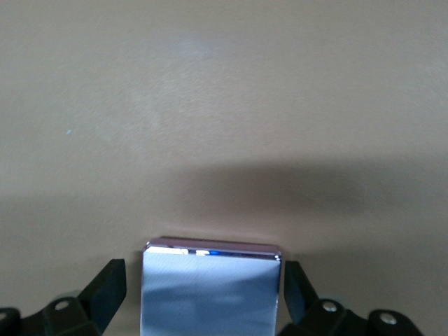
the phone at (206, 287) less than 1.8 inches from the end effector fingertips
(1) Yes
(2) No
1
